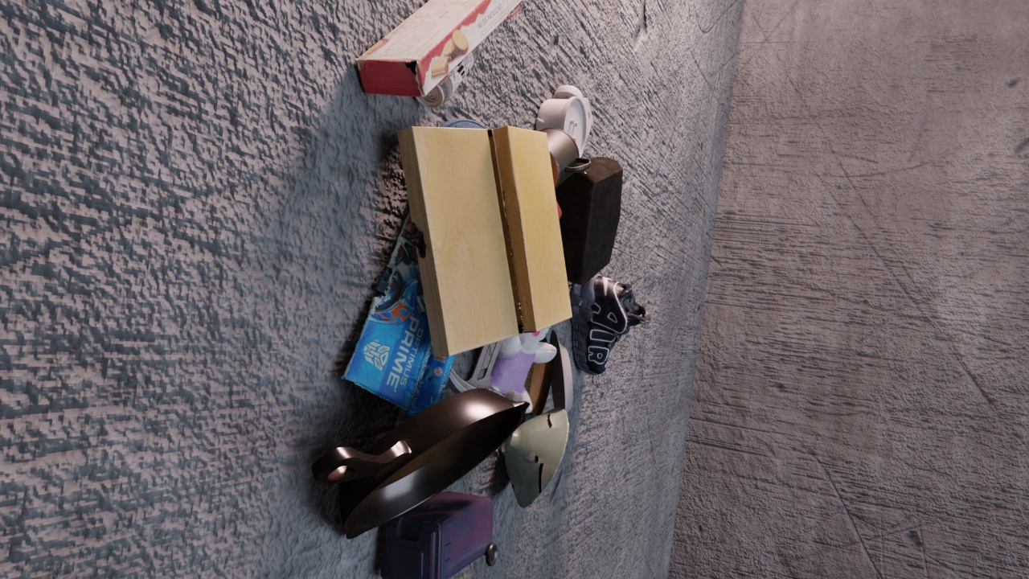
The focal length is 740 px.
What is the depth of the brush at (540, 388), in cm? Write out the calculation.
Opposite edges: (541, 363), (534, 414)
Physical size parallel to the image plane ≈ 8.8 cm
Size in the image = sqrt((541 - 534)^2 + (414 - 363)^2) = 51 px
Distance = focal length * physical size / size in the image = 740 * 8.8 / 51 = 127.7 cm
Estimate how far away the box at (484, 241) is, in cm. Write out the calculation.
Opposite edges: (459, 128), (494, 342)
Physical size parallel to the image plane ≈ 26.0 cm
Size in the image = sqrt((494 - 459)^2 + (342 - 128)^2) = 217 px
Distance = focal length * physical size / size in the image = 740 * 26.0 / 217 = 88.7 cm
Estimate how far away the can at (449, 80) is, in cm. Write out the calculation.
Opposite edges: (420, 103), (474, 56)
Physical size parallel to the image plane ≈ 8.3 cm
Size in the image = sqrt((474 - 420)^2 + (103 - 56)^2) = 72 px
Distance = focal length * physical size / size in the image = 740 * 8.3 / 72 = 85.3 cm
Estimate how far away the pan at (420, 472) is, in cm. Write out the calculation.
Opposite edges: (339, 499), (528, 405)
Physical size parallel to the image plane ≈ 21.4 cm
Size in the image = sqrt((528 - 339)^2 + (499 - 405)^2) = 211 px
Distance = focal length * physical size / size in the image = 740 * 21.4 / 211 = 75.1 cm
